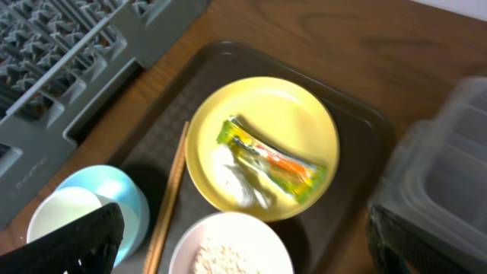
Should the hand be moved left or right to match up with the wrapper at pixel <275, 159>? right
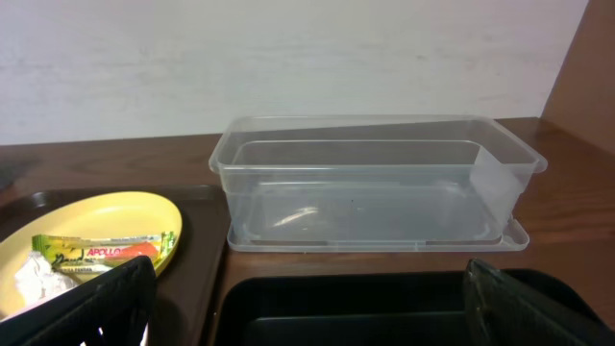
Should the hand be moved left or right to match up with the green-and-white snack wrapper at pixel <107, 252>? left
